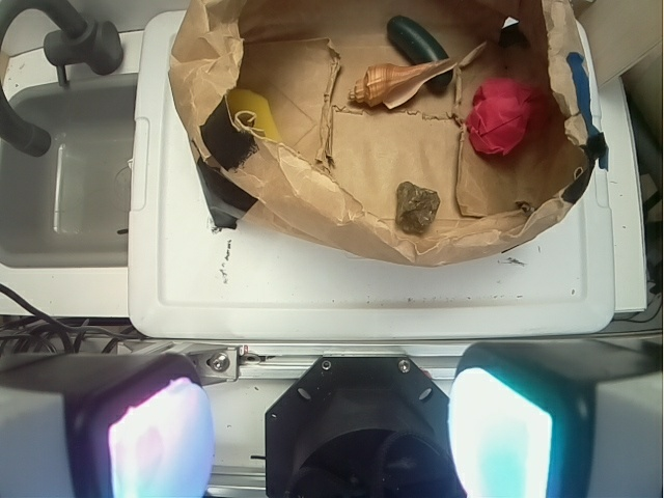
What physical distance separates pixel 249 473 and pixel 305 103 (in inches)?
12.74

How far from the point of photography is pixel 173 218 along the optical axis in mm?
296

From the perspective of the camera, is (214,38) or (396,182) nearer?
(214,38)

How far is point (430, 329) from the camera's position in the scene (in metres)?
0.283

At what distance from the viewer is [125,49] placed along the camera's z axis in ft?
1.065

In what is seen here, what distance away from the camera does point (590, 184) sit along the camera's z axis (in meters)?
0.289

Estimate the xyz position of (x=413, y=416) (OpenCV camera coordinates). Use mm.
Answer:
(67, 112, 231)

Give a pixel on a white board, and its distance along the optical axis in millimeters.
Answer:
[363,291], 286 millimeters

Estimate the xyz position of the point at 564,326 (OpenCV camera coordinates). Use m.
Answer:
(0.214, 0.062, 0.280)

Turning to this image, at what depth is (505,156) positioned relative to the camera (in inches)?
10.79

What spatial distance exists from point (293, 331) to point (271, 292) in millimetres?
38

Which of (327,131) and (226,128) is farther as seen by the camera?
(327,131)

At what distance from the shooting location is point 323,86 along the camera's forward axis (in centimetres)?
29.1

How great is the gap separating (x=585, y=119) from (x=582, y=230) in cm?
16.3

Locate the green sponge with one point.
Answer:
(255,113)

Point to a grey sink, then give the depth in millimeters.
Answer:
[62,197], 347 millimeters

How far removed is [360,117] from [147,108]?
192mm

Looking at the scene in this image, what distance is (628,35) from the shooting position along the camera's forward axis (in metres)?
0.238

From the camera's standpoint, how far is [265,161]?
167mm
